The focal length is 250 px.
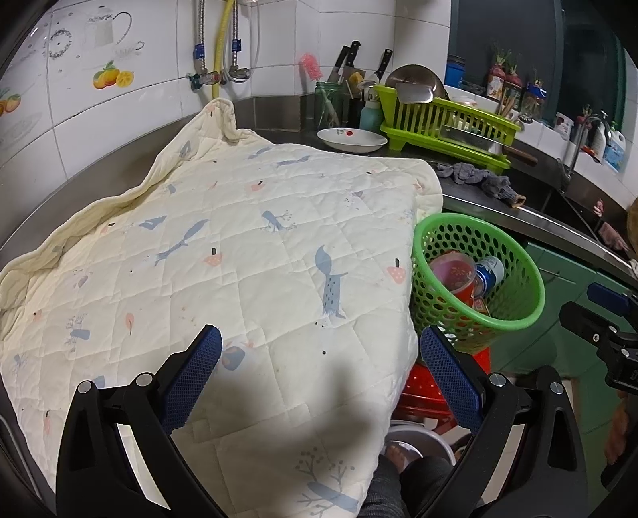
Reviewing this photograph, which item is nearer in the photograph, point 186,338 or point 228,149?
point 186,338

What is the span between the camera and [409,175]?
0.435 metres

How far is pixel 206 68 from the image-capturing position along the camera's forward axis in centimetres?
42.7

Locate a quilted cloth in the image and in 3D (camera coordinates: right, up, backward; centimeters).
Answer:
[223,247], at (-11.7, 1.4, -28.7)

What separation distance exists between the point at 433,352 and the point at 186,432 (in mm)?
183

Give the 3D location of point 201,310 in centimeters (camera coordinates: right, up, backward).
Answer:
(-11.5, -5.1, -22.0)

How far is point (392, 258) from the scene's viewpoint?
0.932 ft

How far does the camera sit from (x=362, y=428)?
0.150 metres

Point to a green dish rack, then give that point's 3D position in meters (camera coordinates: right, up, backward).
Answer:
(442,120), at (0.320, 0.359, -0.509)

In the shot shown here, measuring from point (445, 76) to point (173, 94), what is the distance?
2.923 ft

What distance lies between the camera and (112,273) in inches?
9.59

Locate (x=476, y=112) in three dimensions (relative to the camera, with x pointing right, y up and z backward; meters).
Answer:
(0.396, 0.369, -0.448)

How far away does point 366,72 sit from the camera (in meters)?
0.716

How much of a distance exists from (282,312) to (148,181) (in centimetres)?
36.3

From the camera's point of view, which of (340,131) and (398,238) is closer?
(398,238)

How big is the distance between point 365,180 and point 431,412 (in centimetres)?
51.8

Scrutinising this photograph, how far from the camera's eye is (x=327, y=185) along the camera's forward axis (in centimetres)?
40.8

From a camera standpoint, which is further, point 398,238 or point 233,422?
point 398,238

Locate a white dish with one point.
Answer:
[352, 140]

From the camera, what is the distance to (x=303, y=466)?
12.7cm
